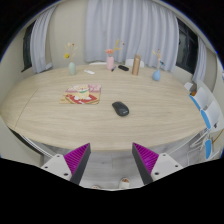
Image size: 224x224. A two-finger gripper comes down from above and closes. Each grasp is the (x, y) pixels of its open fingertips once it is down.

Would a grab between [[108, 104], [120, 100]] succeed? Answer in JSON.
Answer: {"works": false, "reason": "slips"}

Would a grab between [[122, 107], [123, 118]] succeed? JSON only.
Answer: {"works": false, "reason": "finger_hits_object"}

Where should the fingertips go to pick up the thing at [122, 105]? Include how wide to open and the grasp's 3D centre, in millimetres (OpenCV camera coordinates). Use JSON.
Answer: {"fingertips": [[115, 114], [129, 111]], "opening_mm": 81, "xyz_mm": [55, 6, 441]}

